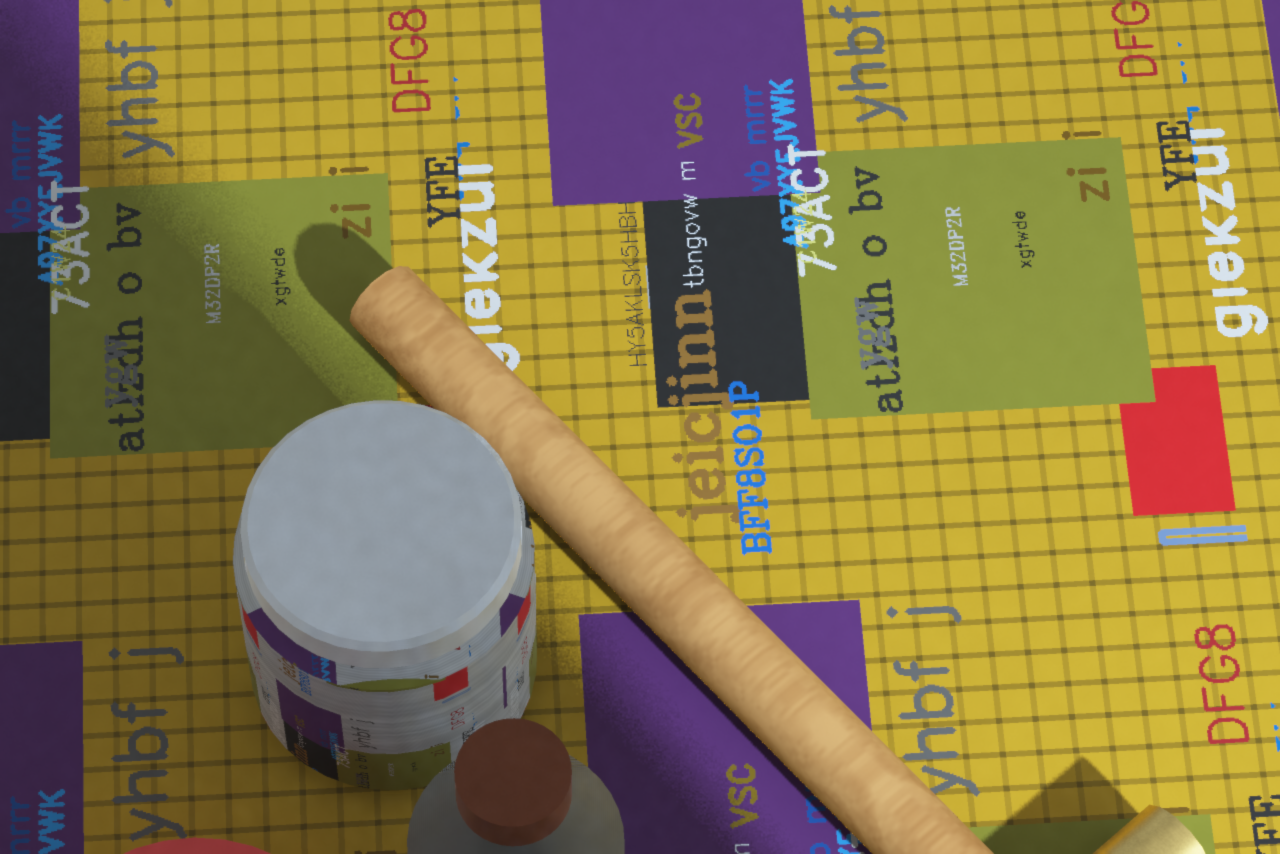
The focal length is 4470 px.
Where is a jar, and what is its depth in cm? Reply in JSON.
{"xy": [385, 592], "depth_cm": 122.4}
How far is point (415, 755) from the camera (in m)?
1.274
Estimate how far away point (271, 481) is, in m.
1.239
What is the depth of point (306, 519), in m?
1.234
